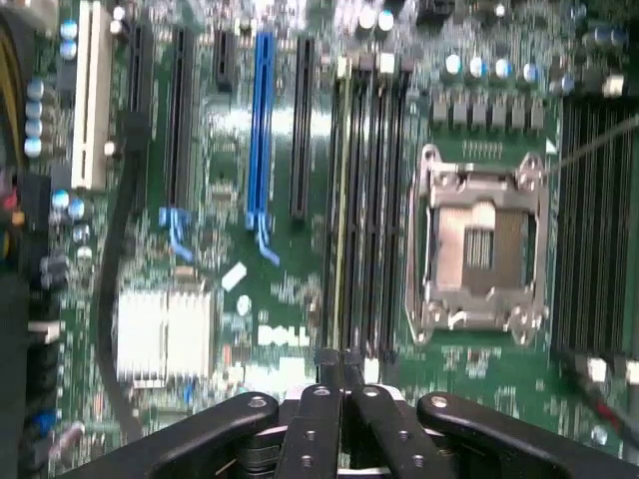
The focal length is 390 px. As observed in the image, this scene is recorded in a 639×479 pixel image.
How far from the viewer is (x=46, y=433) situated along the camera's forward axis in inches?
7.57

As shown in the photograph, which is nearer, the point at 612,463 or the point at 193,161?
the point at 612,463

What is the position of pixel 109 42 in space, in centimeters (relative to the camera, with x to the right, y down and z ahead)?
(-10.3, -10.0, 19.1)

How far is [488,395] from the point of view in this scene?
21.0cm

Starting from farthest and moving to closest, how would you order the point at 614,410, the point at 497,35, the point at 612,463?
the point at 497,35, the point at 614,410, the point at 612,463

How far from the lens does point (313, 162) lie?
0.203m

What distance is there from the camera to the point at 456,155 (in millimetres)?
207

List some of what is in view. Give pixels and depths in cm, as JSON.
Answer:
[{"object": "motherboard", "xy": [250, 289], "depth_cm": 20.2}]

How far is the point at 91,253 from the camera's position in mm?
197

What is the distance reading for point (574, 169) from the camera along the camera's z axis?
21.0 cm

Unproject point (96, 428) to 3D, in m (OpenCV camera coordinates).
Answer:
(-0.113, 0.094, 0.198)

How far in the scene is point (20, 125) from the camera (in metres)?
0.187

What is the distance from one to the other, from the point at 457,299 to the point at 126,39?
21.2cm

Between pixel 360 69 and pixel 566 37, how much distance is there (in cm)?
12.0

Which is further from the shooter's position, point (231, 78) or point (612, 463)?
point (231, 78)

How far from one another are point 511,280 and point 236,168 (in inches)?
6.13

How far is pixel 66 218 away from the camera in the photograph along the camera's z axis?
18.9 centimetres
